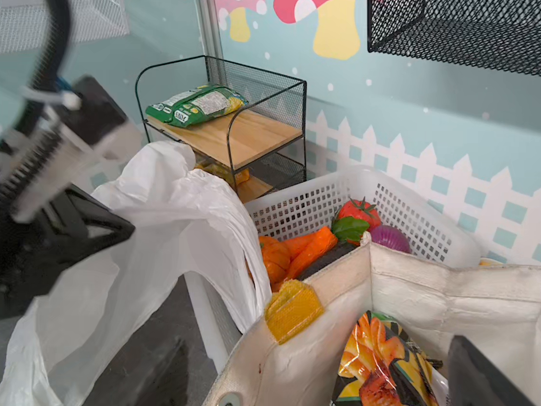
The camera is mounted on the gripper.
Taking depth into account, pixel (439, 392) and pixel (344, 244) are 32.0 centimetres apart.
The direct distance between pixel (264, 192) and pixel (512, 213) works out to 46.0 centimetres.
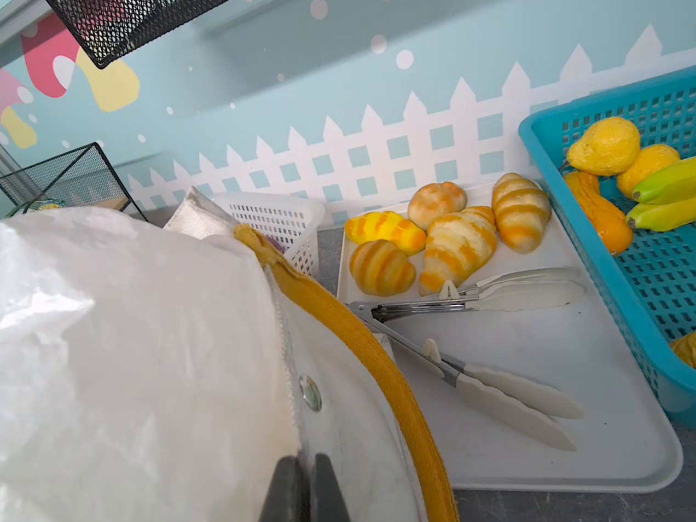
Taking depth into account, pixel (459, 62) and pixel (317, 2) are 18.8 centimetres apart.
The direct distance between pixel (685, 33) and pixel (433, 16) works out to 25.4 centimetres.
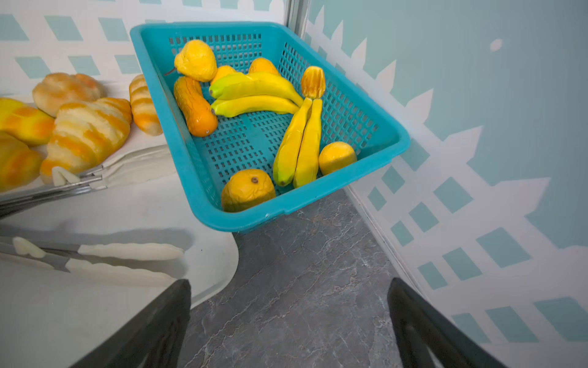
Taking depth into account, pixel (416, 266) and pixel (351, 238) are 10.8 centimetres apart.
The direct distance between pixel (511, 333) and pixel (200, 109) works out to 44.5 centimetres.
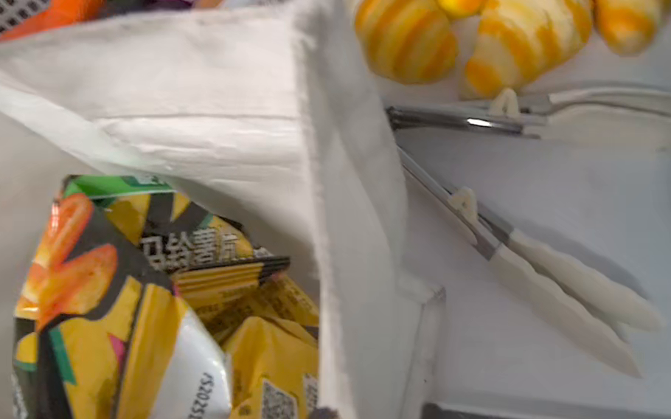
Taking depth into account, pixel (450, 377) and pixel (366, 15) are 24.0 centimetres apart.
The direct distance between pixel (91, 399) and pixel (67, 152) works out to 9.0 centimetres.
